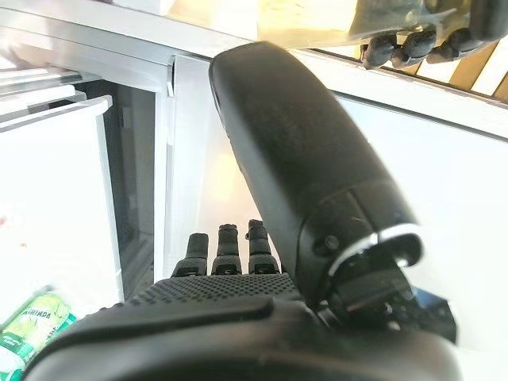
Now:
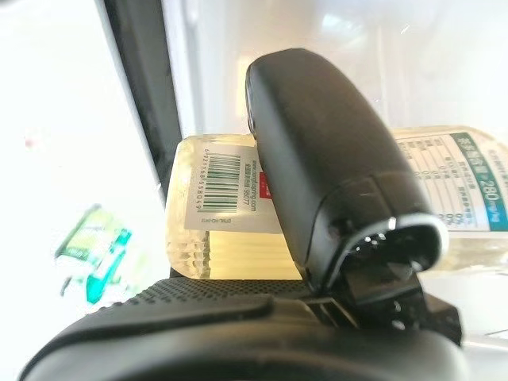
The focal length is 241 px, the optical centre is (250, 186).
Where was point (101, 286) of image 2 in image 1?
hidden
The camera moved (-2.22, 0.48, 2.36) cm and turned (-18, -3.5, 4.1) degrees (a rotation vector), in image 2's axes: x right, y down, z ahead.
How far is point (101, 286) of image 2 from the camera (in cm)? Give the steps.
In image 1: hidden, so can't triangulate
Estimated depth ≈ 49.7 cm
